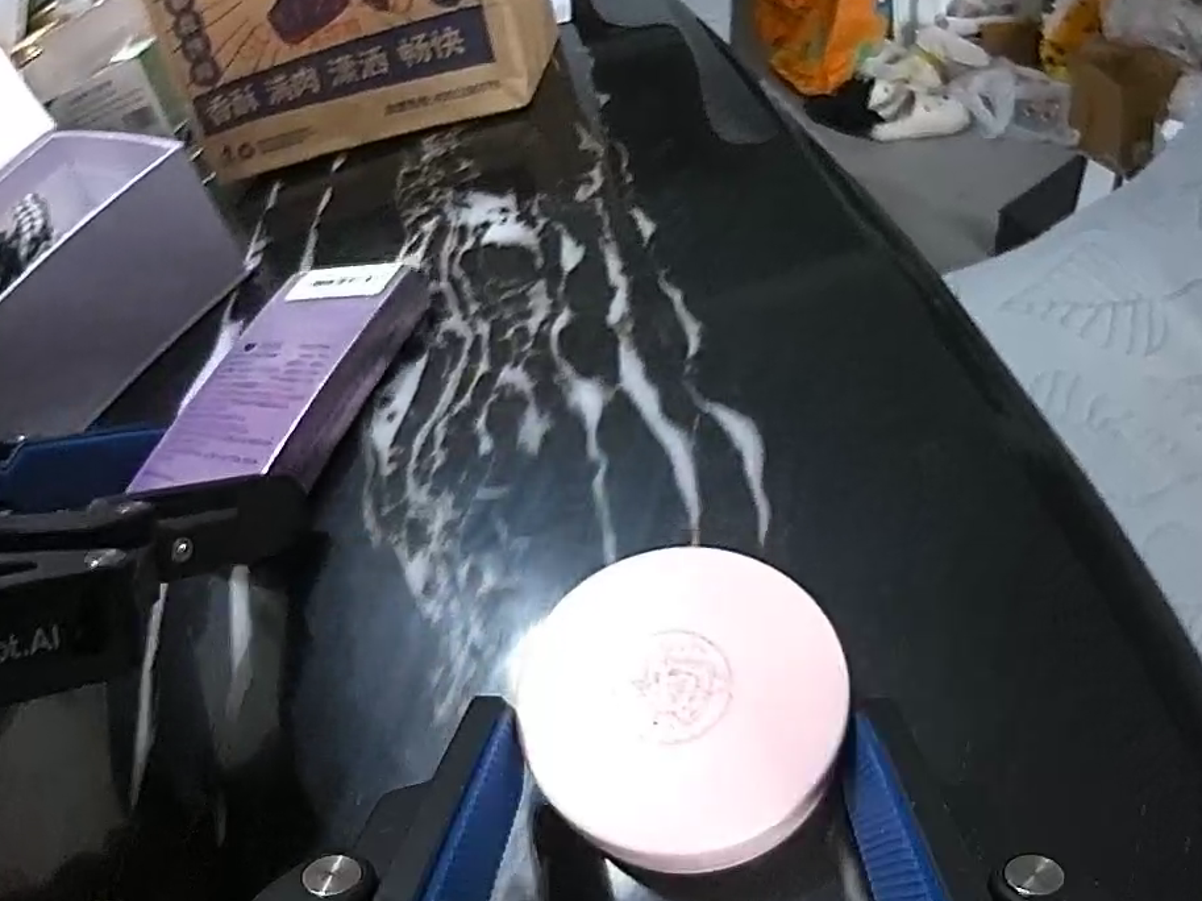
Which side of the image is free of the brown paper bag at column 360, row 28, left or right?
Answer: Right
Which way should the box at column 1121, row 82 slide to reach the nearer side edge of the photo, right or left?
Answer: Right
